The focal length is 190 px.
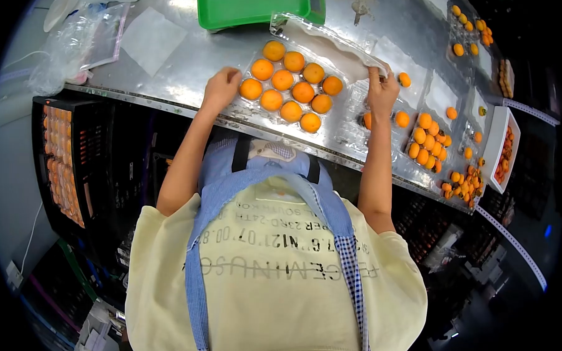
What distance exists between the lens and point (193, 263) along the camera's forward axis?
0.544 ft

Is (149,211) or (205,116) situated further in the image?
(205,116)

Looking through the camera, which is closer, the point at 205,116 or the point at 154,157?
the point at 205,116

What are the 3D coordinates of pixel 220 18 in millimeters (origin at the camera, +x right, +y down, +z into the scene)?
(-114, -301, 263)

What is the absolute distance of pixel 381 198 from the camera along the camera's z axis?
353 millimetres

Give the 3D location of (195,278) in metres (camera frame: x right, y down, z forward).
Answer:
(-0.082, 0.100, 0.152)

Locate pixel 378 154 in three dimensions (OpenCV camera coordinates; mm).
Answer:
(194, -40, 347)

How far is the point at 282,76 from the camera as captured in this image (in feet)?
1.252

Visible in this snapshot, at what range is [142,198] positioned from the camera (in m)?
0.762

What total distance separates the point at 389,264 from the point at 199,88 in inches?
20.62

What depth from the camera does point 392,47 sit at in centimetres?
38.0

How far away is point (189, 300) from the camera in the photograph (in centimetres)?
13.5

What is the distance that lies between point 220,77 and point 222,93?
0.040 meters

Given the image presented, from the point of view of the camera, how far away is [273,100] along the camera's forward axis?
0.403 meters

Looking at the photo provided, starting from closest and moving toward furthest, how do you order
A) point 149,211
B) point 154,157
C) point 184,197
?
1. point 149,211
2. point 184,197
3. point 154,157

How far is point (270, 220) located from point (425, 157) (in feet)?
1.888

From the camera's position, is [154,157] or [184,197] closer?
[184,197]

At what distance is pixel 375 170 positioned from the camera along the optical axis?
0.353 metres

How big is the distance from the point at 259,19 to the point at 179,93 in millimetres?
268

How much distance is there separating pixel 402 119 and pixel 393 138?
7.4 cm

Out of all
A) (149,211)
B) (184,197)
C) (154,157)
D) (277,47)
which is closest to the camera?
(149,211)

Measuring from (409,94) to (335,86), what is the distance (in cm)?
26.1

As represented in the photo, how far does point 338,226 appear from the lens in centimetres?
21.5
